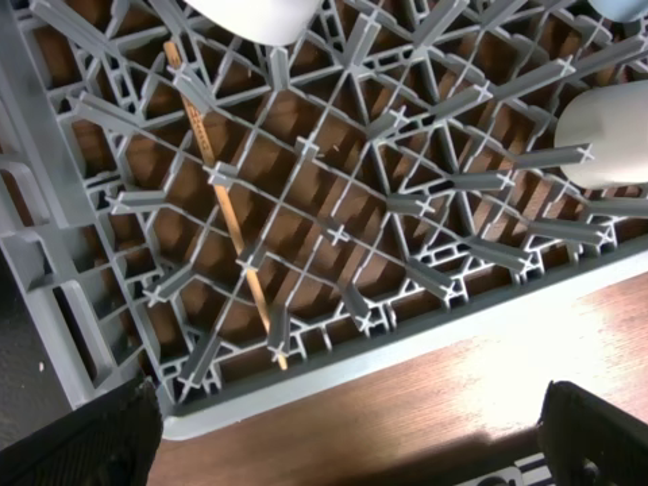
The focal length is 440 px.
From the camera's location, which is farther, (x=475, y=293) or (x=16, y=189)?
(x=475, y=293)

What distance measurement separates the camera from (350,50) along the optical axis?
281 millimetres

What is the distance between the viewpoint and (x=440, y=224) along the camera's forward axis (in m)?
0.33

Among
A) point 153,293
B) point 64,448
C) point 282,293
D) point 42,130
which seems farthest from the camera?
point 282,293

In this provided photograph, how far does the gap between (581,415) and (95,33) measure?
0.32m

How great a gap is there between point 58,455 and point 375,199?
0.29m

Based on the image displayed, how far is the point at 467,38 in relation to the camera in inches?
12.65

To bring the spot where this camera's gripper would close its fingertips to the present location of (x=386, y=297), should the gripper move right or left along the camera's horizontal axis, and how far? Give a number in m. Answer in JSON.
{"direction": "right", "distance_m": 0.043}

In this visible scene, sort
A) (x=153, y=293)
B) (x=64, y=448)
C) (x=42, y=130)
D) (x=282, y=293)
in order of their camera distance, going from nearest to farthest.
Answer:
1. (x=64, y=448)
2. (x=153, y=293)
3. (x=42, y=130)
4. (x=282, y=293)

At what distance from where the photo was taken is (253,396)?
323mm

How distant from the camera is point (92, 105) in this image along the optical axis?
0.780ft

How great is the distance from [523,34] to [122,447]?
0.37 m

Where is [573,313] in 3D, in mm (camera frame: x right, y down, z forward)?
(216, 62, 365)

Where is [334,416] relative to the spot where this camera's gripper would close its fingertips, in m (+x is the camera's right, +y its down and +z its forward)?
(0.003, 0.108, 0.266)

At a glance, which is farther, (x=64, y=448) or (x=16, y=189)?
(x=16, y=189)

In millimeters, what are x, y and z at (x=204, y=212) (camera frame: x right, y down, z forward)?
(-87, -22, 328)

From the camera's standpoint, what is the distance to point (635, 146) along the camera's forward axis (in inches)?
10.00

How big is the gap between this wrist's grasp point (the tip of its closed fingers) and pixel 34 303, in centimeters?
20.6

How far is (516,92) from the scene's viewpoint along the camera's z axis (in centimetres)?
29.8

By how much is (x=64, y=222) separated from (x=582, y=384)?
0.42 m

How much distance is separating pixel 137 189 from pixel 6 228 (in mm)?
96

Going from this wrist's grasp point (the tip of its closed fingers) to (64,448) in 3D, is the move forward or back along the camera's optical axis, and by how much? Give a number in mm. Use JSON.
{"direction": "back", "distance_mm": 29}

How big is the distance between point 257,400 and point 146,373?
0.08m

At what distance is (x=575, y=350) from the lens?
1.214 feet

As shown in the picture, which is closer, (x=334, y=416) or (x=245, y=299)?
(x=245, y=299)

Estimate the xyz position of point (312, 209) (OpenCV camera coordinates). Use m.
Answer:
(-0.008, -0.025, 0.337)

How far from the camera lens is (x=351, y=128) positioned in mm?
330
